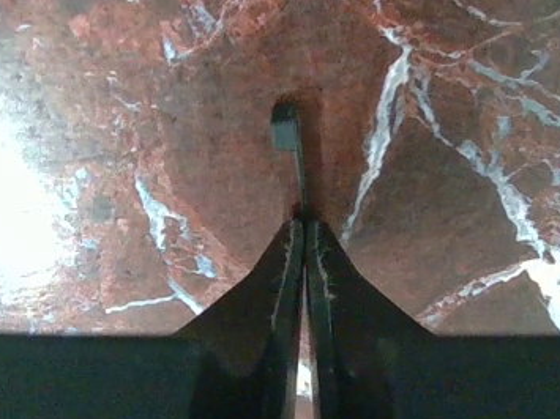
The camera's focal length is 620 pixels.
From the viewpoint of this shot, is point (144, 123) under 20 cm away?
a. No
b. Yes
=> b. Yes
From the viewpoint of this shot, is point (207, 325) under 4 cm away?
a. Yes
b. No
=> b. No
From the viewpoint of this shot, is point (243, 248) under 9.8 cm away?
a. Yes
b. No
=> b. No
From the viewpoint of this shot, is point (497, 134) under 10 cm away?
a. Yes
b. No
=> b. No
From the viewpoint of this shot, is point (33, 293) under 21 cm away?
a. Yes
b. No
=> a. Yes
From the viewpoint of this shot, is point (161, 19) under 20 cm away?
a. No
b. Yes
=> b. Yes
